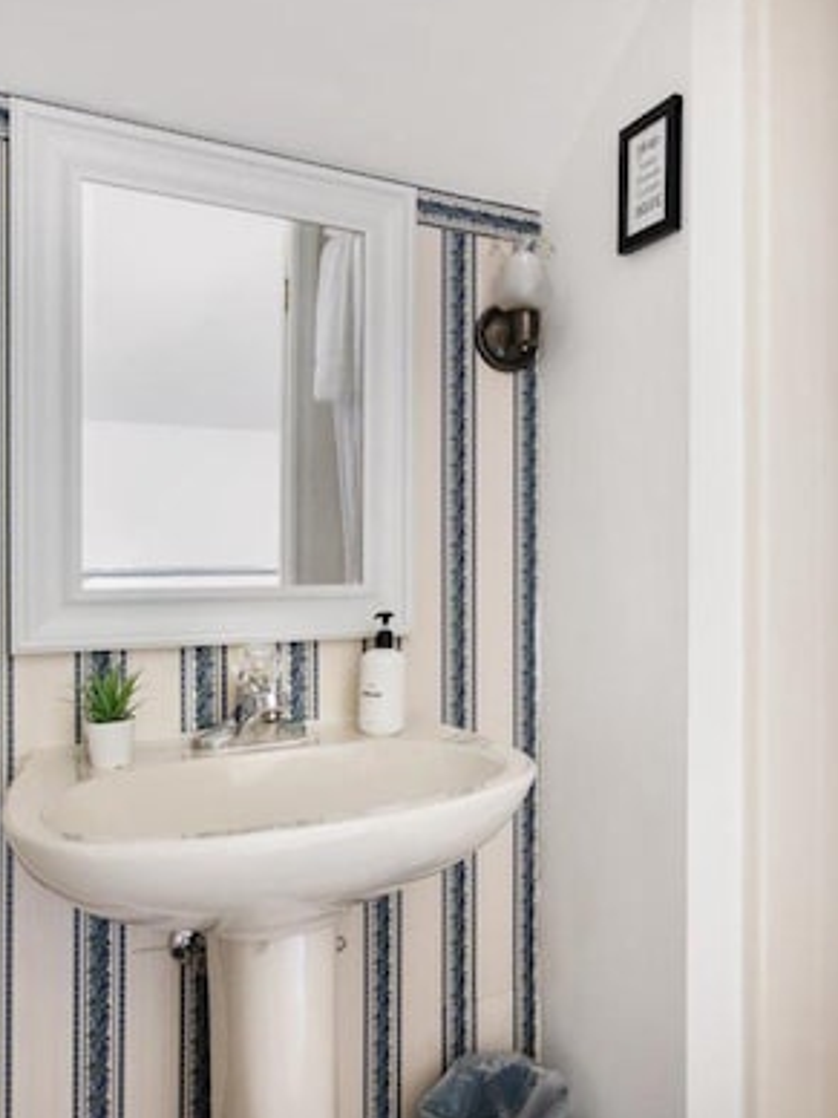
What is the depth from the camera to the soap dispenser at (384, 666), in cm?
142.5
